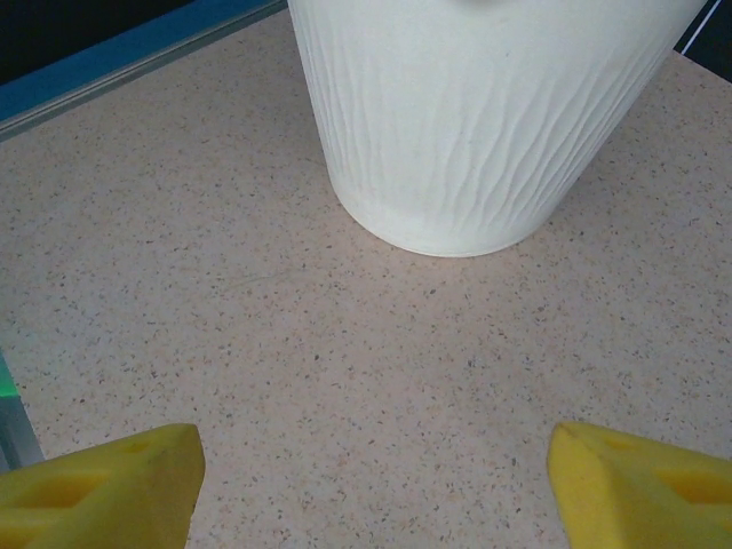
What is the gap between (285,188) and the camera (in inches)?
16.12

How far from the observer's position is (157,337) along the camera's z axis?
346mm

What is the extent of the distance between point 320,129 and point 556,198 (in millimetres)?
177

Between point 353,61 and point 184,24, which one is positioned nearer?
point 353,61

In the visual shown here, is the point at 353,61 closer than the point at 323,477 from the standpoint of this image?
Yes

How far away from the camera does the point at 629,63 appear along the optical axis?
204 mm

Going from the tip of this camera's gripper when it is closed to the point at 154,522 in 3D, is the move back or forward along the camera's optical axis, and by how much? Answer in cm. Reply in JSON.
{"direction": "back", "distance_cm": 1.9}

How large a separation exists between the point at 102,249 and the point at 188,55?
0.839 ft

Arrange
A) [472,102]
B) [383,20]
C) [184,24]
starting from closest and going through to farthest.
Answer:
1. [383,20]
2. [472,102]
3. [184,24]

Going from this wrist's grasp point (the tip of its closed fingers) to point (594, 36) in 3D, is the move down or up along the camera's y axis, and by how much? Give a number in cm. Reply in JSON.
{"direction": "up", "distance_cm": 13.3}

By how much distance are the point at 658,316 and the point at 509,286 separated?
116 millimetres

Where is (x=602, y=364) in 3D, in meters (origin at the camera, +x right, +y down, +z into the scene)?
(0.174, 0.063, 0.330)

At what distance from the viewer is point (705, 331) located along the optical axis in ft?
1.115

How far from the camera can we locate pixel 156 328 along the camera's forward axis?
34.9cm

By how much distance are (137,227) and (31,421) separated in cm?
17.1

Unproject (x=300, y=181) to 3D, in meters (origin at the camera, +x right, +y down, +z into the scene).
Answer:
(-0.062, -0.090, 0.413)

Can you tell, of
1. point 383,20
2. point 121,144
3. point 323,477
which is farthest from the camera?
point 121,144

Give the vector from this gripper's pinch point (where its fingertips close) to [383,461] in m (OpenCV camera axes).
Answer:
(0.009, 0.089, 0.209)

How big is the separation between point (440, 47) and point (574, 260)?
243mm

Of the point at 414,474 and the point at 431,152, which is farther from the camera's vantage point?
the point at 414,474

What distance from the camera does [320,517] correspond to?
28.7 centimetres

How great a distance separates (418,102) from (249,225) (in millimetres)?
216

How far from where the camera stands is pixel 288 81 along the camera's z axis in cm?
47.4

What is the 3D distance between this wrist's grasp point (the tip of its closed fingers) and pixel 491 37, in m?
0.166

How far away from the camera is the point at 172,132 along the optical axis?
0.445m

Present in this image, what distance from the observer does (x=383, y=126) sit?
0.249m

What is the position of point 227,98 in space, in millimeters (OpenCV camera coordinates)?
(-147, -188, 464)
